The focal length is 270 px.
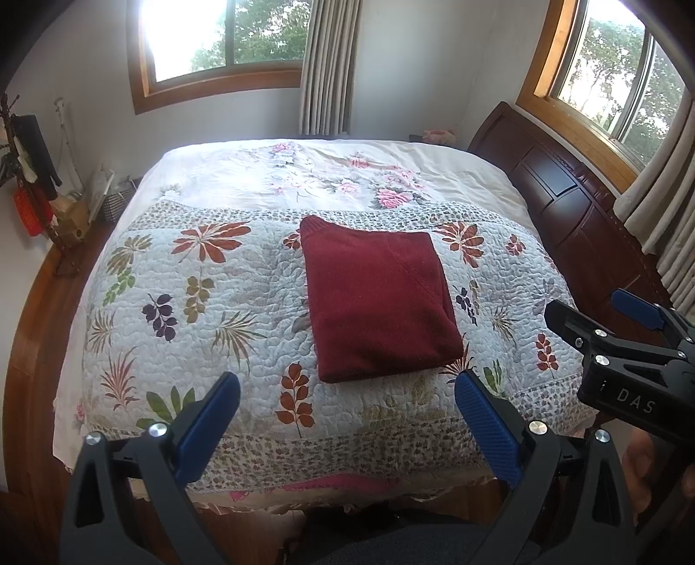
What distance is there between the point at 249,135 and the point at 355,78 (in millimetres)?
908

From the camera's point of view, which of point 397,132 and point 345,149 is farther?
point 397,132

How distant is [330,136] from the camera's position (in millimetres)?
1724

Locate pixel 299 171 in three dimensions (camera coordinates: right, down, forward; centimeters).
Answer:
(-21.5, -56.5, 108.7)

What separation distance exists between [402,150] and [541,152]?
79.6 centimetres

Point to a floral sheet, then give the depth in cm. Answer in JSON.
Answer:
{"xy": [330, 174], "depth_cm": 109.6}

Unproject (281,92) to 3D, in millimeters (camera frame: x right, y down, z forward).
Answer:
(-482, -1479, 1459)

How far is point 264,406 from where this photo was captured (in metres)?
0.382

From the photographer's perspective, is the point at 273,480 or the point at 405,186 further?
the point at 405,186

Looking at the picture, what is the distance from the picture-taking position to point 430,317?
1.327 feet

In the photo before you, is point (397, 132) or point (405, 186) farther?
point (397, 132)

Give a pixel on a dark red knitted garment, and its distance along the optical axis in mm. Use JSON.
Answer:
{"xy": [378, 300], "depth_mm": 403}

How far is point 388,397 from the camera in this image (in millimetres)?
397

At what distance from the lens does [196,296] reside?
441 millimetres

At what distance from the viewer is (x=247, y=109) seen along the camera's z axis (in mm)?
1508

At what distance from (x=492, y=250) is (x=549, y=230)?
2.299 feet

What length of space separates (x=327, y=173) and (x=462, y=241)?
2.354ft

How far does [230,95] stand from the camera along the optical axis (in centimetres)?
138.5

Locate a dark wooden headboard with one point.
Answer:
(578, 217)

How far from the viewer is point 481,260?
2.111ft
